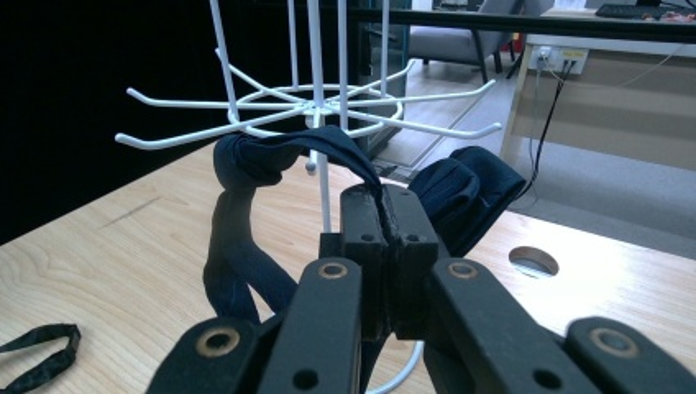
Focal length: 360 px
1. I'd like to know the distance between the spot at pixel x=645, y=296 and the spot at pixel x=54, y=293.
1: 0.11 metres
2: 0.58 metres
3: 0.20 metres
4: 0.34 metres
2
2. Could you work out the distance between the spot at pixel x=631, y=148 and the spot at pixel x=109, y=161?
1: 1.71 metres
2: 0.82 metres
1
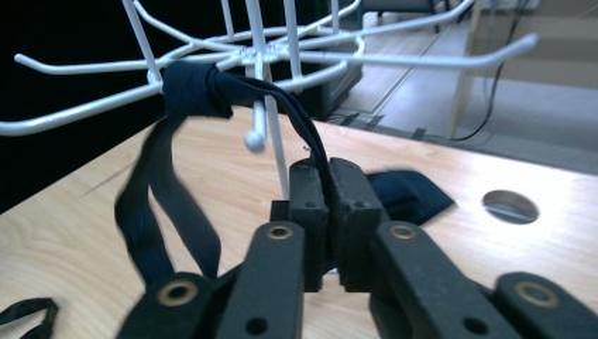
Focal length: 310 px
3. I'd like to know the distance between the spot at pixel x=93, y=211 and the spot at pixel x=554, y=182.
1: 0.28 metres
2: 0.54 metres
2
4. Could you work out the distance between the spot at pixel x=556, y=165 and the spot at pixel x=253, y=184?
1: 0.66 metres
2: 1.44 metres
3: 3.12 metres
2
